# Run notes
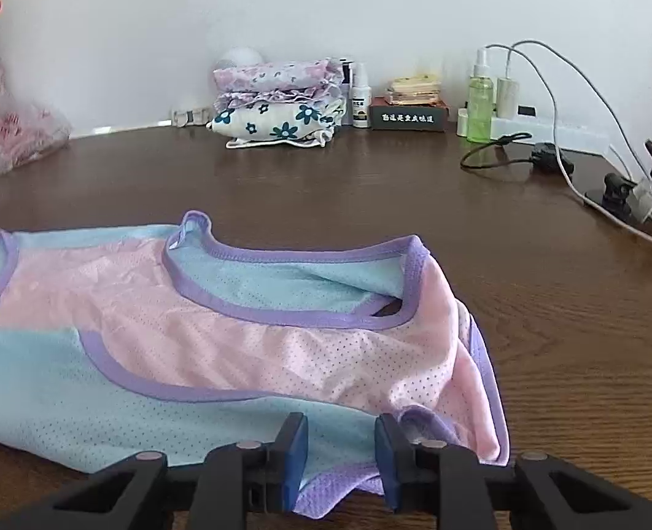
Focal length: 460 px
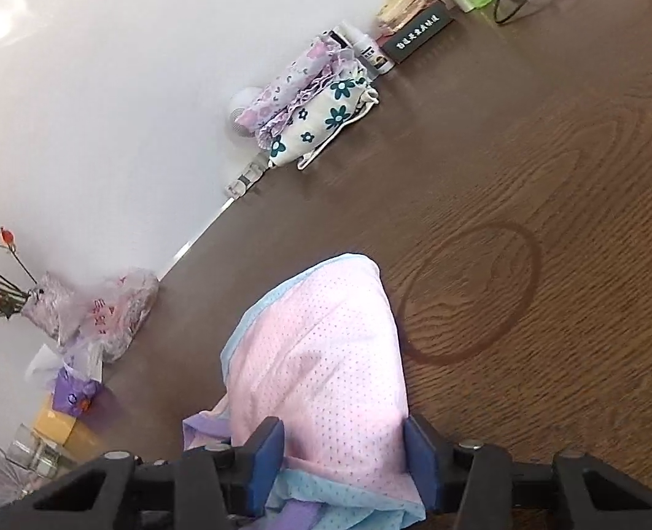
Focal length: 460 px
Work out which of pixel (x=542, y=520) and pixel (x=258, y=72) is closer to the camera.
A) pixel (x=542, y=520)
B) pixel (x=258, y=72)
A
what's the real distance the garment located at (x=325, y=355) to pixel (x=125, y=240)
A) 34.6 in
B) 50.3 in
A
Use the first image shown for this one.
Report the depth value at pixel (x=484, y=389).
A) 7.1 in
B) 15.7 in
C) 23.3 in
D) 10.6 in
A
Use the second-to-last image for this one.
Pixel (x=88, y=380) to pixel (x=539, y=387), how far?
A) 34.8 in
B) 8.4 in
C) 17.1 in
B
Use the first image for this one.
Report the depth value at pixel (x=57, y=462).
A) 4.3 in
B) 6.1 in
B
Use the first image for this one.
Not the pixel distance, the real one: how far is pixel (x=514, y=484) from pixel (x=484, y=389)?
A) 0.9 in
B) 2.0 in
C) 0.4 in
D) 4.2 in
D
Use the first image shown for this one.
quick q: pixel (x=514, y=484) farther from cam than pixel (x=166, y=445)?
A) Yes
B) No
B
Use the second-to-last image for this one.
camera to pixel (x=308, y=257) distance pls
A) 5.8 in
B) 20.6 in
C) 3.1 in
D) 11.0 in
D
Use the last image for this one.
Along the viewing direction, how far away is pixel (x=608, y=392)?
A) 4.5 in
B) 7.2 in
A
